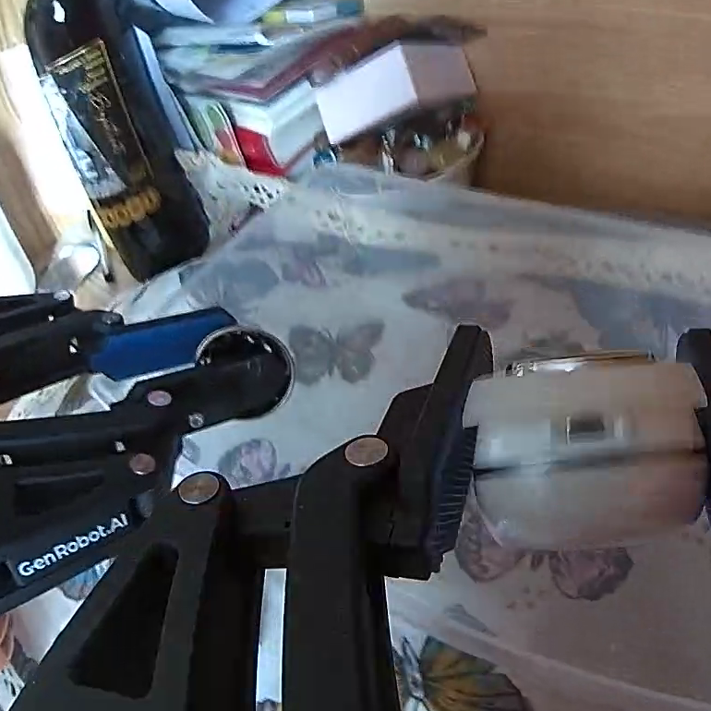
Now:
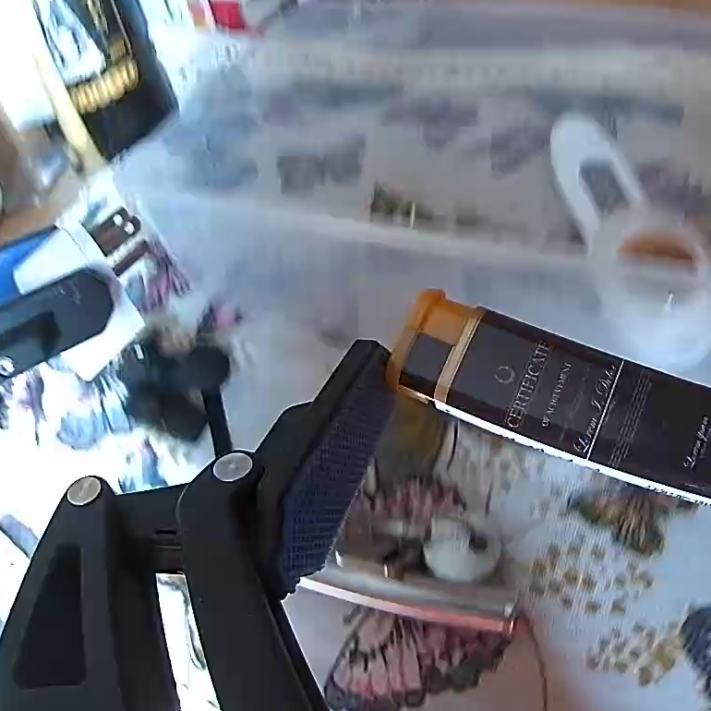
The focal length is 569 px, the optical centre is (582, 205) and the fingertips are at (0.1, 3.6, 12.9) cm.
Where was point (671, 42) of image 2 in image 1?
out of view
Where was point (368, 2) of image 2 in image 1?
[406, 150]
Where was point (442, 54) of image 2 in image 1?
[479, 229]
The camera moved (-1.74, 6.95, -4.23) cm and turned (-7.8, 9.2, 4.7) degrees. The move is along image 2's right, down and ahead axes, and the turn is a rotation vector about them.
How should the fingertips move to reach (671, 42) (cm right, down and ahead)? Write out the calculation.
In image 1: out of view, so can't triangulate
Estimated depth ≈ 26.6 cm
Right of the camera ≈ 4.3 cm
Down from the camera ≈ -7.9 cm
From the fingertips = (right, down, depth) - fingertips = (4.3, -7.9, 26.6) - (0.1, 3.6, 12.9) = (4.2, -11.5, 13.7) cm
Between the fingers? no
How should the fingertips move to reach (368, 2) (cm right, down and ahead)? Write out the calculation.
In image 1: (406, 150)
Lens distortion: too large to triangulate
Estimated depth ≈ 26.8 cm
Right of the camera ≈ -11.1 cm
Down from the camera ≈ -10.6 cm
From the fingertips = (right, down, depth) - fingertips = (-11.1, -10.6, 26.8) - (0.1, 3.6, 12.9) = (-11.2, -14.2, 13.9) cm
Between the fingers? no
